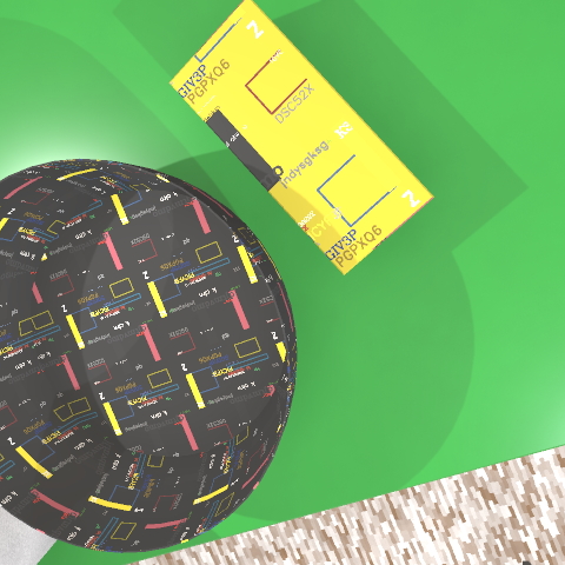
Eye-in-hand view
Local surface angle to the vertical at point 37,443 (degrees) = 12
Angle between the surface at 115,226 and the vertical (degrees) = 90
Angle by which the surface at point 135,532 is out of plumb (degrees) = 3
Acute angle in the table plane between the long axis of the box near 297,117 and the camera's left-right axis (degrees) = 47
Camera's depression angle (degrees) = 76
